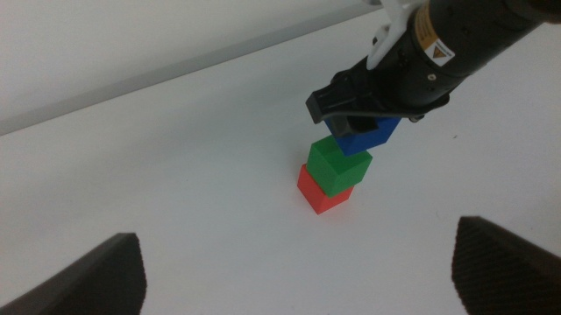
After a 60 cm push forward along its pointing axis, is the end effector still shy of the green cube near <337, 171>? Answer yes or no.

No

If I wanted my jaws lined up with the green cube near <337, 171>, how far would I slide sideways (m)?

Right: 0.057 m

